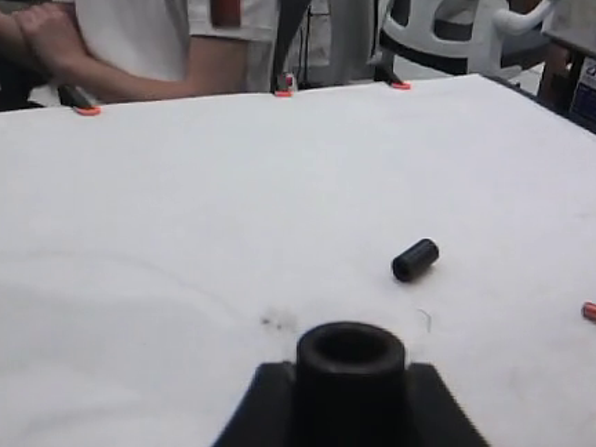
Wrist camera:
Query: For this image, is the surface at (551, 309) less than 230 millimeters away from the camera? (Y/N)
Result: N
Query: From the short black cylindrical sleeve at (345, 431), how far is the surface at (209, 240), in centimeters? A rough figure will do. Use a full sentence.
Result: A string stretched from the short black cylindrical sleeve at (345, 431) to the surface at (209, 240) would measure 36 centimeters.
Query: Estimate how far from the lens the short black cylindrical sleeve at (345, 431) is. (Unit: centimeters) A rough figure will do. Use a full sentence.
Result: The distance from the camera to the short black cylindrical sleeve at (345, 431) is 10 centimeters.
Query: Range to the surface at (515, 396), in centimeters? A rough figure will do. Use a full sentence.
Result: The z-distance from the camera to the surface at (515, 396) is 35 centimeters.
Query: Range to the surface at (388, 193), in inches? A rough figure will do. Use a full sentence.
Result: The range from the camera to the surface at (388, 193) is 21 inches.
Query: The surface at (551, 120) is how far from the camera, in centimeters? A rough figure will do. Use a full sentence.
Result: The estimated depth of the surface at (551, 120) from the camera is 70 centimeters.
